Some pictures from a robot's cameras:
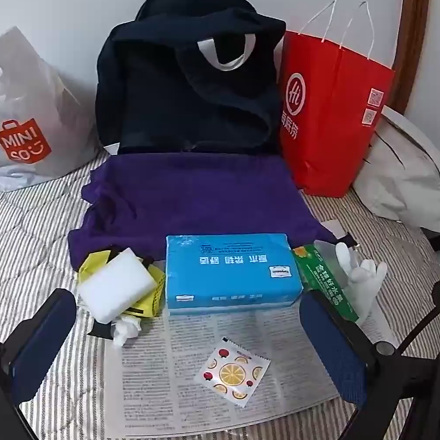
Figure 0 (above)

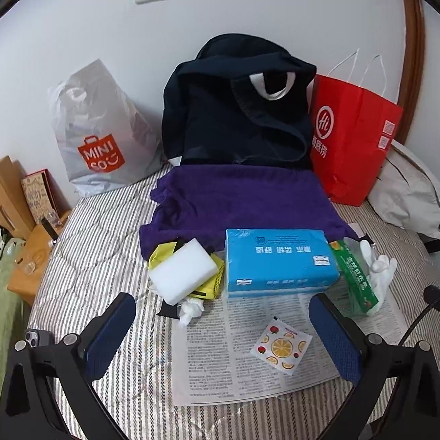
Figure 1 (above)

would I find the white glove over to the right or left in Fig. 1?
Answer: right
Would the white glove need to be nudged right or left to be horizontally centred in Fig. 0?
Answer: left
